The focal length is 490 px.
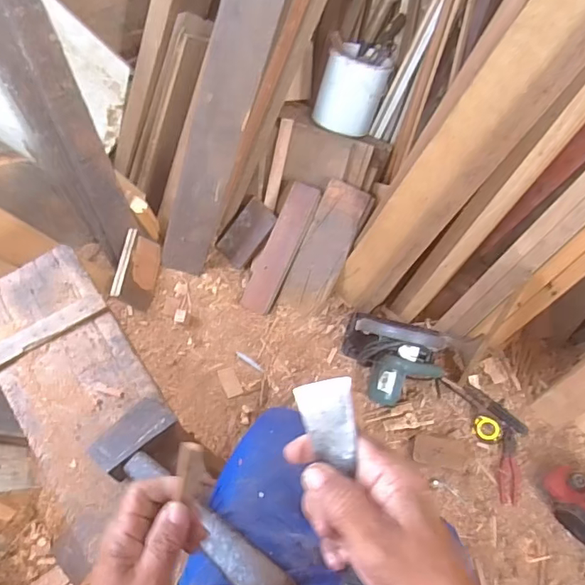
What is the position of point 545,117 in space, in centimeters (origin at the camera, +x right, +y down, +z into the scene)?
(46.0, -31.4, 95.4)

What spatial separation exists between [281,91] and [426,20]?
0.39 meters

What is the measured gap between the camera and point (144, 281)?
134.3 cm

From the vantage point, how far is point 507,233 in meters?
1.38

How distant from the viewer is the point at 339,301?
4.706ft

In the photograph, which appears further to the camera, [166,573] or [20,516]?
[20,516]

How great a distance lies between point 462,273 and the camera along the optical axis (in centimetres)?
143.7

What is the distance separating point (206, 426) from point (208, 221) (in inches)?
21.03

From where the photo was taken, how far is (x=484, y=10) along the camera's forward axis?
3.659ft

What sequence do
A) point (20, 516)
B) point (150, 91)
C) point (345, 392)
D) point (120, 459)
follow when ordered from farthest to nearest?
point (150, 91) → point (20, 516) → point (120, 459) → point (345, 392)

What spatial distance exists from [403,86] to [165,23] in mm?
628

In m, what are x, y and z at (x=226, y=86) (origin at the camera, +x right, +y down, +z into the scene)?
(-0.147, -0.446, 1.118)

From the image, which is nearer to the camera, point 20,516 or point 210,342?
point 20,516

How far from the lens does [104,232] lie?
1.31 metres

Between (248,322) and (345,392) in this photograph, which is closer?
(345,392)

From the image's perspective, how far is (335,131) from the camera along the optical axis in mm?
1428

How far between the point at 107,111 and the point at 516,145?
1060 mm

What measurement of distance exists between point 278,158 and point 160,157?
32.6 cm

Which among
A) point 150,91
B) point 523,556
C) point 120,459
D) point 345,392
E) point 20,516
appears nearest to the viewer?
point 345,392

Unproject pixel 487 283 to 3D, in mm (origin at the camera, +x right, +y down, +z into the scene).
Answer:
(487, -16, 1264)

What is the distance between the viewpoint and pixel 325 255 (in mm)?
1384

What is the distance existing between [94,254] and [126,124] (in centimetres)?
39.7

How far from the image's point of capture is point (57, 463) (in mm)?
635
